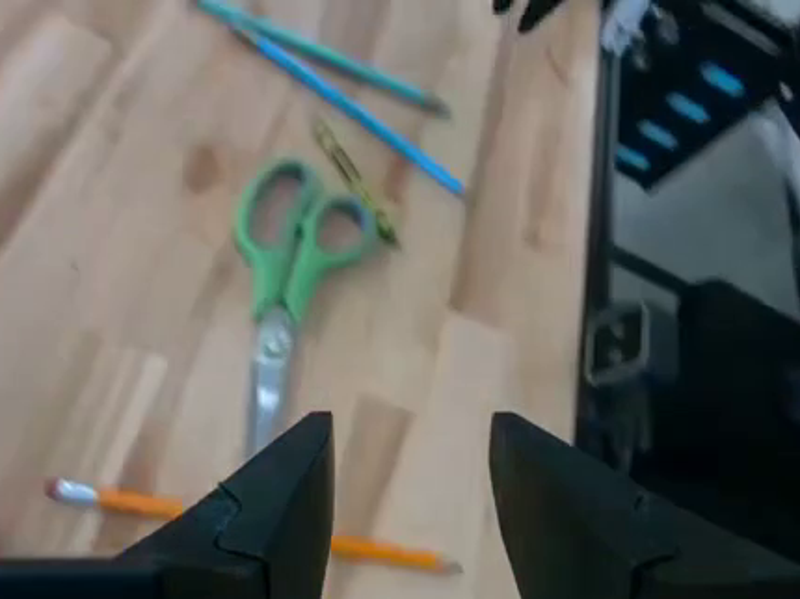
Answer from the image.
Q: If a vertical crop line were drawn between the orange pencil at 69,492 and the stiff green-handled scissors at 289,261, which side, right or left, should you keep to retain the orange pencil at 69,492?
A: left
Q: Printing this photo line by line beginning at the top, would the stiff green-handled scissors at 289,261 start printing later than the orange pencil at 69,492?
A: no
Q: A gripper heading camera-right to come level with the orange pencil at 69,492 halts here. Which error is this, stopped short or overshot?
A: overshot
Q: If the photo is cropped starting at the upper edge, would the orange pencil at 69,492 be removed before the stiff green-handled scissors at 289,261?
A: no
